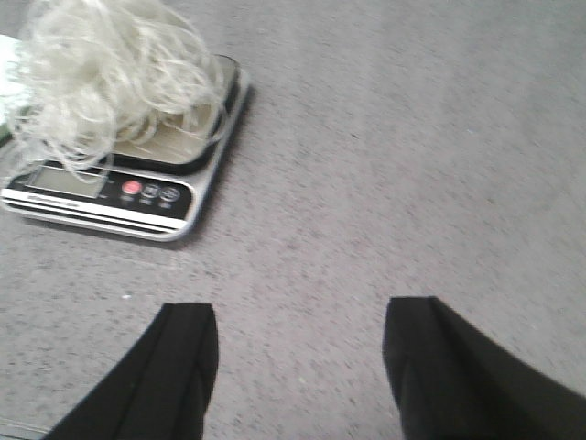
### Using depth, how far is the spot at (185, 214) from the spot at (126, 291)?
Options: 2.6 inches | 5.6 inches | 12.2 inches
2.6 inches

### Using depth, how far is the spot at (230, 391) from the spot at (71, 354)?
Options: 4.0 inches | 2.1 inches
4.0 inches

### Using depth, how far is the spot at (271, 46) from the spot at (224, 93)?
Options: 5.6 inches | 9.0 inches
5.6 inches

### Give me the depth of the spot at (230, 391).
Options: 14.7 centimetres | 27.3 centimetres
27.3 centimetres

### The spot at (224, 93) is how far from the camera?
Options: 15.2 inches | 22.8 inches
15.2 inches

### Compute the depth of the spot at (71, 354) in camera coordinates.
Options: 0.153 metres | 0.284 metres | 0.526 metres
0.284 metres

